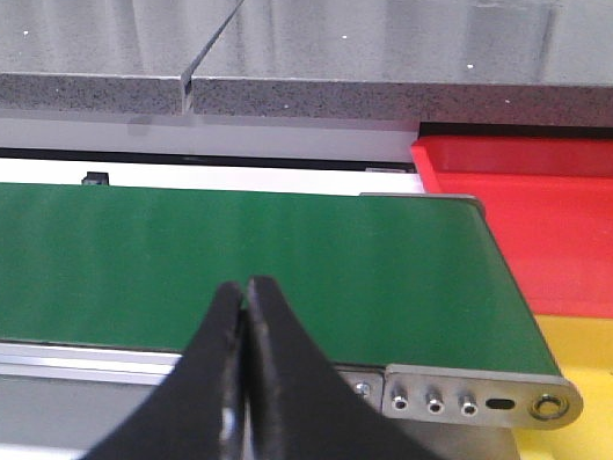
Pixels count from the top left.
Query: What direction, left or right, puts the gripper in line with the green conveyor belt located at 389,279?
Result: right
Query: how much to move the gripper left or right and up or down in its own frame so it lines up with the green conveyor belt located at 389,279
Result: right 0.074 metres, down 0.090 metres
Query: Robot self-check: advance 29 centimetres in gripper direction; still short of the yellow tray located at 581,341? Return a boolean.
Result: false
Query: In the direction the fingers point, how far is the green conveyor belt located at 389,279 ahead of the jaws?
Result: 0.164 metres
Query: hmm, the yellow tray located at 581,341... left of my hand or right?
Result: right
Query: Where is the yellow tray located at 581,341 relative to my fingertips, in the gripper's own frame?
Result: right 0.190 metres, down 0.137 metres, forward 0.178 metres
